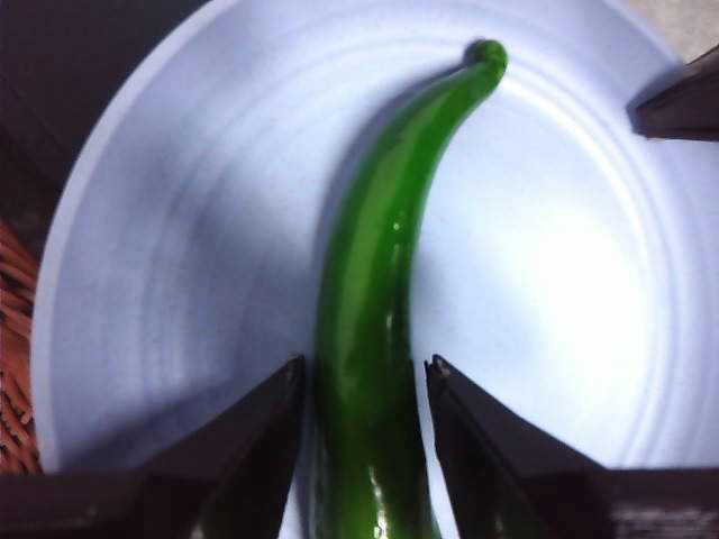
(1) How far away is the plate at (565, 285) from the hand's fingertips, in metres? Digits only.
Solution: 0.084
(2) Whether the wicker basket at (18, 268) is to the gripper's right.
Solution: no
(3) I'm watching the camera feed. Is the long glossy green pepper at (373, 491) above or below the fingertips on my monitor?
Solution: below
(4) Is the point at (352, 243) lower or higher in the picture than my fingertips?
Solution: higher
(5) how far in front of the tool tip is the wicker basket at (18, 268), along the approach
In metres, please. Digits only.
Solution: 0.028
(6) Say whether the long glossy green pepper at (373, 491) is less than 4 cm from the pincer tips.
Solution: yes
